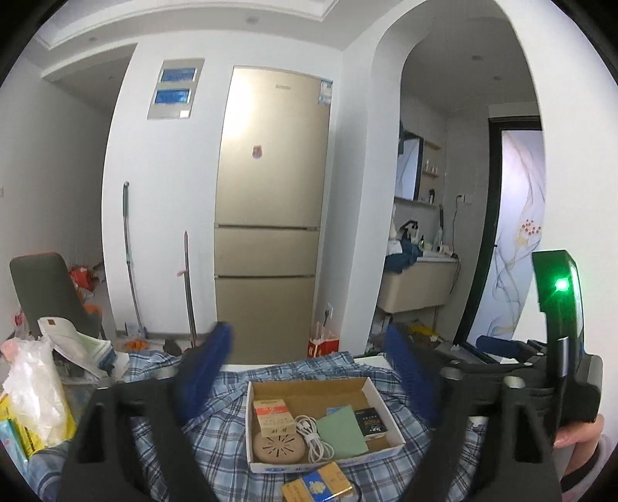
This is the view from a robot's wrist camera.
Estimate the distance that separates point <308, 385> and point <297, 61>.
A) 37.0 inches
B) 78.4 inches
B
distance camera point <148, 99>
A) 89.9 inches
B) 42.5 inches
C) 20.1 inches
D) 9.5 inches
B
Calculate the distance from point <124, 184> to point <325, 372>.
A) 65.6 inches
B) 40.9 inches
A
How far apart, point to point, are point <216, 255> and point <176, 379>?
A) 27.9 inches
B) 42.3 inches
B
